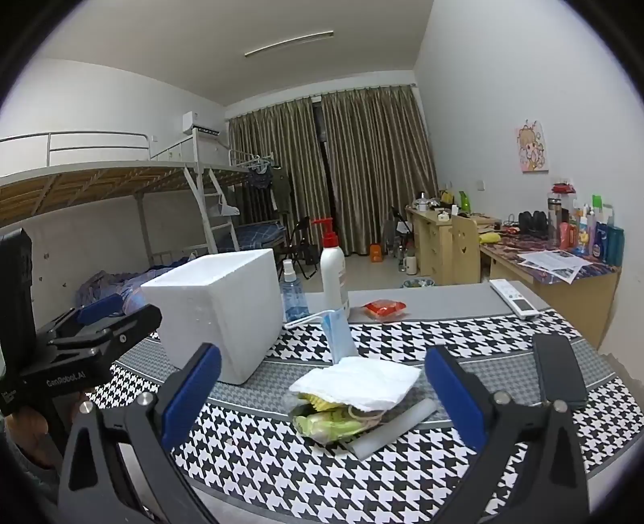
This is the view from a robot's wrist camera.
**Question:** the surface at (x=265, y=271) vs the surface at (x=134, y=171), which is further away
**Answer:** surface at (x=134, y=171)

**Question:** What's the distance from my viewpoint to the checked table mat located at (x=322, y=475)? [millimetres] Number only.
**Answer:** 170

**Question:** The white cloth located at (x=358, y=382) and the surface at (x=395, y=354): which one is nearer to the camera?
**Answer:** white cloth located at (x=358, y=382)

